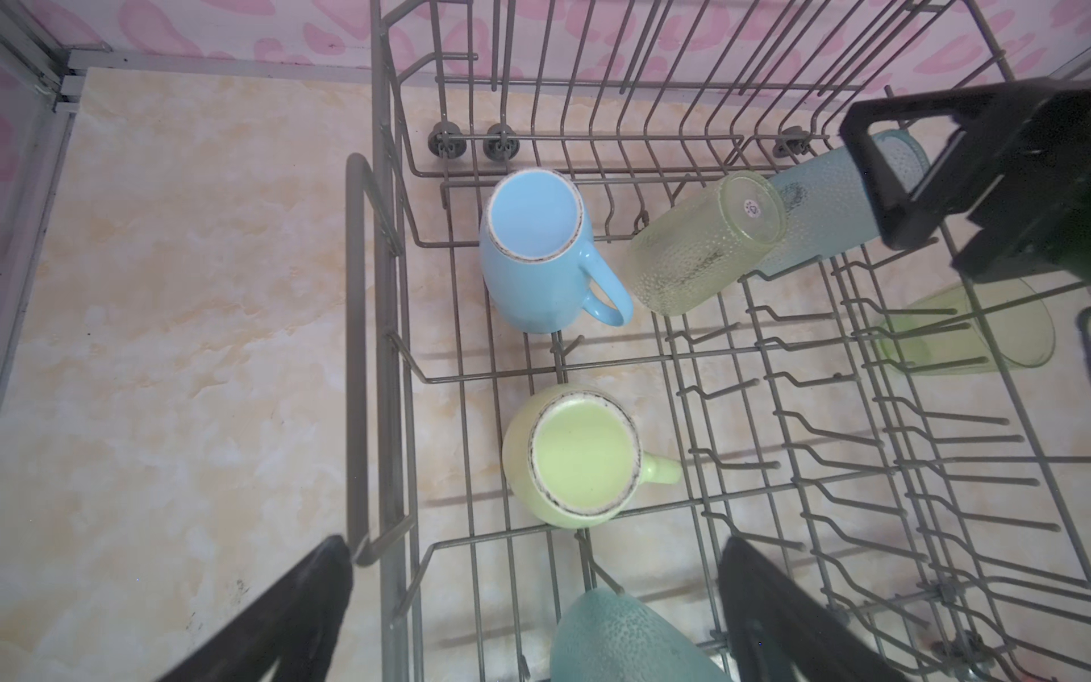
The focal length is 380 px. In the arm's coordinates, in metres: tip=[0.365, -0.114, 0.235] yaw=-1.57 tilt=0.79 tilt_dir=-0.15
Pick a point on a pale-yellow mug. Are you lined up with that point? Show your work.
Pale-yellow mug: pixel (578, 455)
Spot straight below the gripper: (483, 501)
Error right in the picture ≈ 0.038 m
Error up in the picture ≈ 0.027 m
Picture right, in the arm's axes = (cos(yaw), sin(yaw)) = (cos(-1.57), sin(-1.57)) = (0.001, -1.000)
Picture up, in the arm's axes = (-sin(yaw), cos(yaw)) = (1.000, 0.001)
Move = error right × picture right + error up × picture up = 0.038 × (0.001, -1.000) + 0.027 × (1.000, 0.001) = (0.027, -0.038) m
New position = tip + move = (0.365, -0.114) + (0.027, -0.038) = (0.392, -0.152) m
Length of the move = √(0.027² + (-0.038)²) = 0.047 m
Lined up (within 0.02 m)? 0.047 ≥ 0.02, so no
